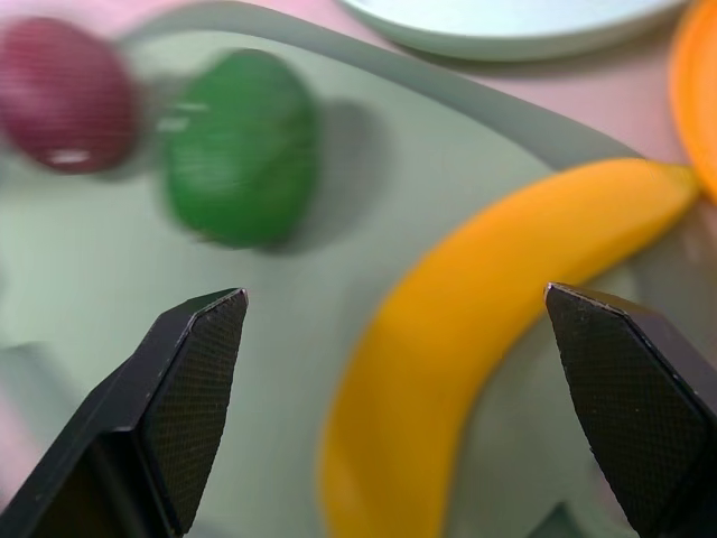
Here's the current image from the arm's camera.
the spot at (208,133) distance to camera (centimetres) = 13.8
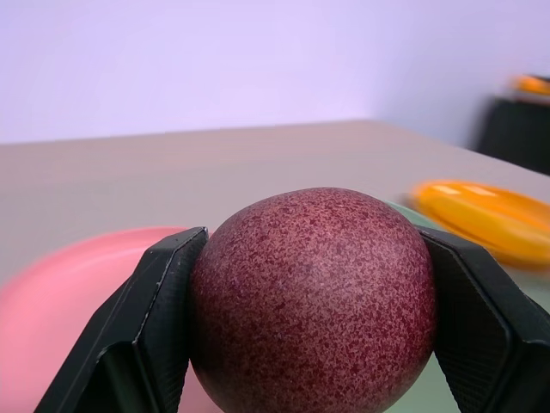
the spot at (399,289) distance to camera (centimetres) = 6.9
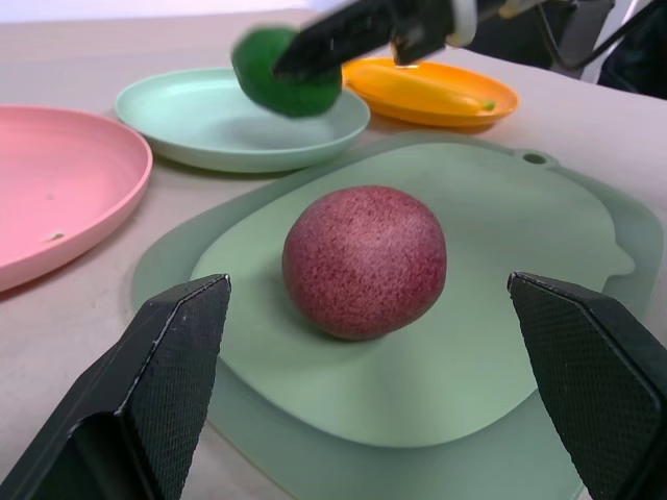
the spot at (371,338) distance to camera (centimetres) = 15.9
